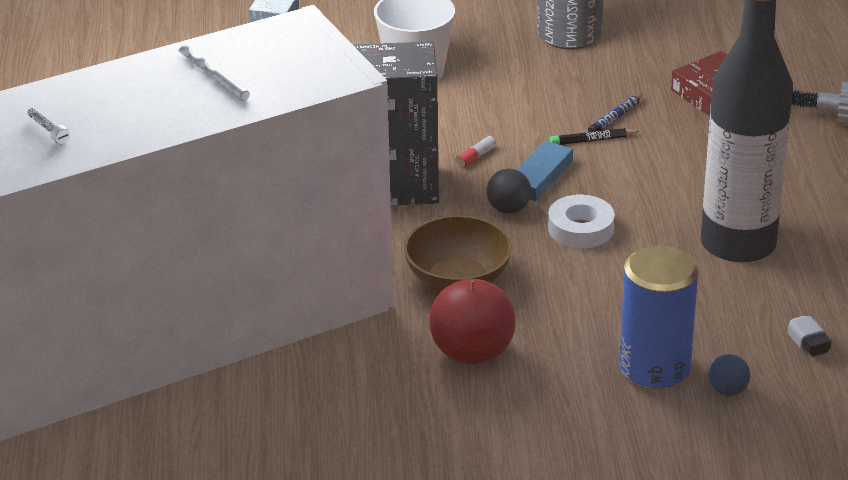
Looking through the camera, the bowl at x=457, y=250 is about 2.14 m away.
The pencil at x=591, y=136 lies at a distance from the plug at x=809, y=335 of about 0.40 m.
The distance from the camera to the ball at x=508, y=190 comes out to 2.17 m.
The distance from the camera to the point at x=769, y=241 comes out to 2.13 m.
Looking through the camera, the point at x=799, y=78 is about 2.40 m away.
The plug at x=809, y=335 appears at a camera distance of 2.01 m.
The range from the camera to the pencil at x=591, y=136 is 2.30 m.
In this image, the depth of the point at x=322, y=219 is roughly 1.97 m.
